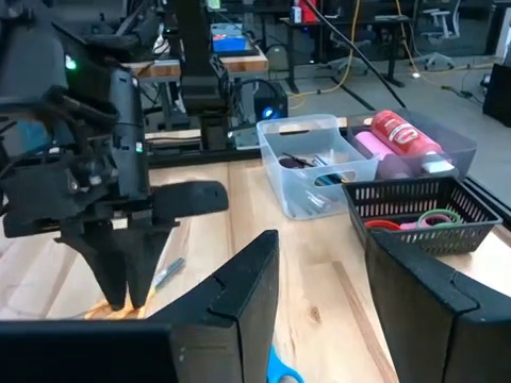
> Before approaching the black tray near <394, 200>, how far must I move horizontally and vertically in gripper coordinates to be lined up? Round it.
right 0.12 m, down 0.12 m
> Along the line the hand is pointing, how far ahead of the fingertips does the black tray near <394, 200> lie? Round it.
0.34 m
